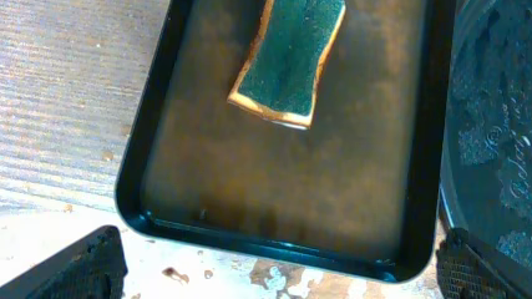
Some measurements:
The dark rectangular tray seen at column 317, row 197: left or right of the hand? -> right
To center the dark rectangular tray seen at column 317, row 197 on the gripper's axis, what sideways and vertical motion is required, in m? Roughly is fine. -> right by 0.02 and down by 0.10
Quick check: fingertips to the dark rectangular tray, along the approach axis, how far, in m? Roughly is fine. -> 0.15
